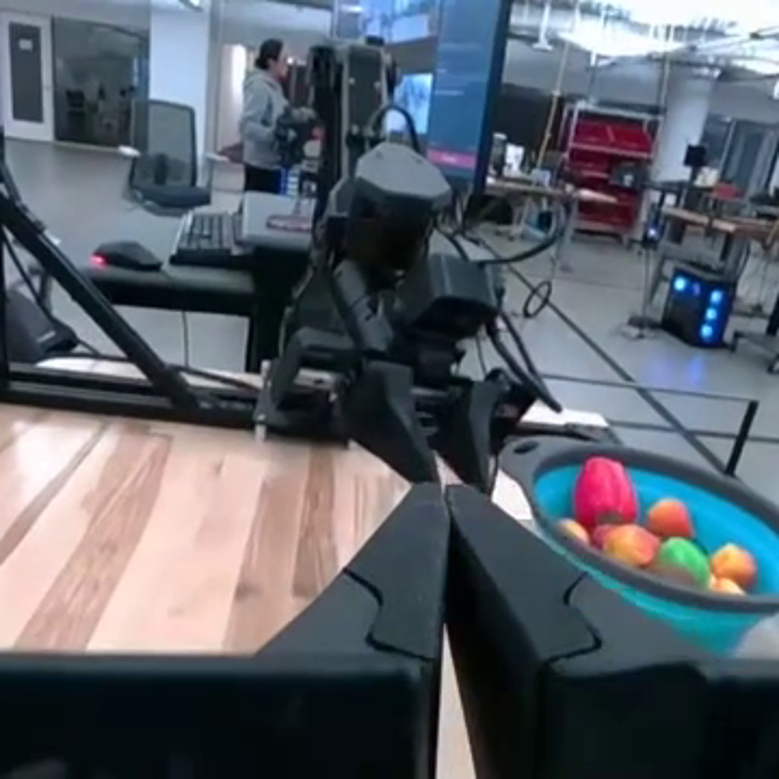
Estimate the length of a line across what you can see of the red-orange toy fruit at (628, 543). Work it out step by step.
Physical size ≈ 3.5 cm
Opposite edges: (604, 535), (657, 553)
Size in the image = √((657 − 604)² + (553 − 535)²) = 56 px
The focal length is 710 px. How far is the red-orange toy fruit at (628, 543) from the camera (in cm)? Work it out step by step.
Depth = focal length × physical size / size in the image = 710 × 3.5 / 56 = 44.4 cm
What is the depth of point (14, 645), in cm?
46.1
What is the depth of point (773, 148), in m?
5.02
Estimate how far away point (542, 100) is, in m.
5.04
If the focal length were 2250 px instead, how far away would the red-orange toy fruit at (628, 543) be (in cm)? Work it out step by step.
Depth = focal length × physical size / size in the image = 2250 × 3.5 / 56 = 140.6 cm
